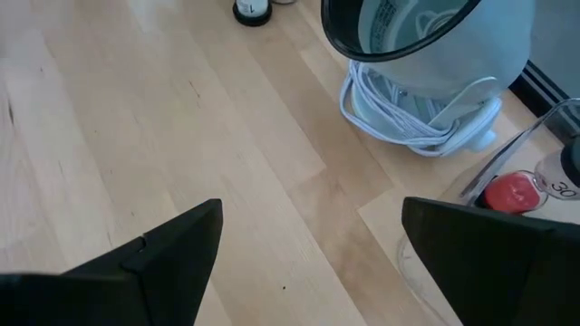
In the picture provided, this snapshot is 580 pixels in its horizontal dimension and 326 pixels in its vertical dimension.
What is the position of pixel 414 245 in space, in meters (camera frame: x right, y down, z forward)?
(0.043, 0.029, 0.101)

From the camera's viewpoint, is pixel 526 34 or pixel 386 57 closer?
pixel 386 57

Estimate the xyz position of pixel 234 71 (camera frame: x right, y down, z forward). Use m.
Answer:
(-0.059, -0.098, 0.320)

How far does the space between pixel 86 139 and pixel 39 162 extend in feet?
0.142

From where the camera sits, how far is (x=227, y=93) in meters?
0.310

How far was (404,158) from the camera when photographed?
0.978 feet

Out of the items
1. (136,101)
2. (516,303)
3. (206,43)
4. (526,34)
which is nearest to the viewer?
(516,303)

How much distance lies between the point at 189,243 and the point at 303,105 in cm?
24.8

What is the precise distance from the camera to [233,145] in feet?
0.949

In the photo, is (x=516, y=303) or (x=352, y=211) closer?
(x=516, y=303)

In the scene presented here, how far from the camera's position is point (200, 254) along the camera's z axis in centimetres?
8.8

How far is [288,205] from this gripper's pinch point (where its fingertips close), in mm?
164

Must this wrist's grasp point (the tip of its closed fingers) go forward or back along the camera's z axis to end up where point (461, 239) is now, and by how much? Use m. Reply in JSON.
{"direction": "back", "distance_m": 0.032}

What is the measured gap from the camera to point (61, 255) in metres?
0.241

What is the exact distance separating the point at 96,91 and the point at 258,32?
0.606 ft

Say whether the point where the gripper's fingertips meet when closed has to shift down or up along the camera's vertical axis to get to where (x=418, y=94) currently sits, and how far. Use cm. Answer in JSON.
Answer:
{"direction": "up", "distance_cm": 7.2}

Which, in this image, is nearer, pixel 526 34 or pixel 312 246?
pixel 526 34

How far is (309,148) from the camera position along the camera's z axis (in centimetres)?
29.4

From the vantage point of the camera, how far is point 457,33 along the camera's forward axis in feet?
0.487

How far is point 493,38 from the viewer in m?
0.164

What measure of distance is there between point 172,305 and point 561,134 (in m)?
0.411

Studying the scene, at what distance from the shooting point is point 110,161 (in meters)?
0.273

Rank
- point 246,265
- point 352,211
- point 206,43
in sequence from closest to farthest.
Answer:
point 246,265, point 352,211, point 206,43

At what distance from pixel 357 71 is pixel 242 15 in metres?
0.149

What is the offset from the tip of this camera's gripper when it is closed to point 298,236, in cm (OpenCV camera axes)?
(-0.2, 4.7, 15.3)

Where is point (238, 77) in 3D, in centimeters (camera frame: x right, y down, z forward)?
(-5.4, -9.1, 31.8)

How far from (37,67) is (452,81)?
15.20 inches
